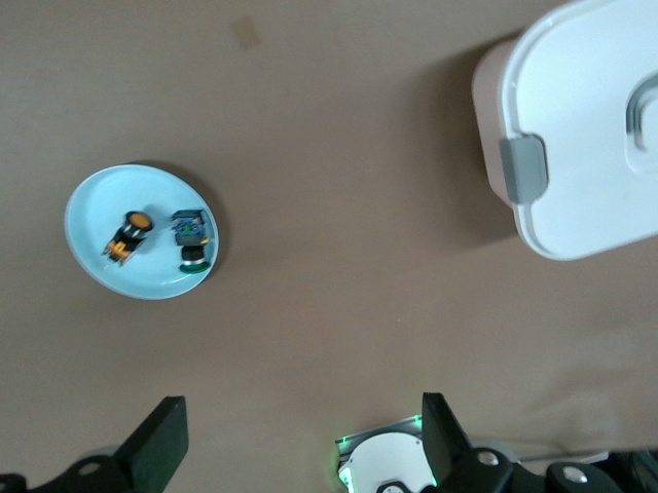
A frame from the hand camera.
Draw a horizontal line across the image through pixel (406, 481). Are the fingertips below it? no
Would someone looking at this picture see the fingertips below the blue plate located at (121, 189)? yes
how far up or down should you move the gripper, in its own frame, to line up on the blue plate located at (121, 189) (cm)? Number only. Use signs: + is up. 11.0
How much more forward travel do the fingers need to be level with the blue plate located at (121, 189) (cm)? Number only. 34.0
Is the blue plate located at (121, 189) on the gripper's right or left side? left
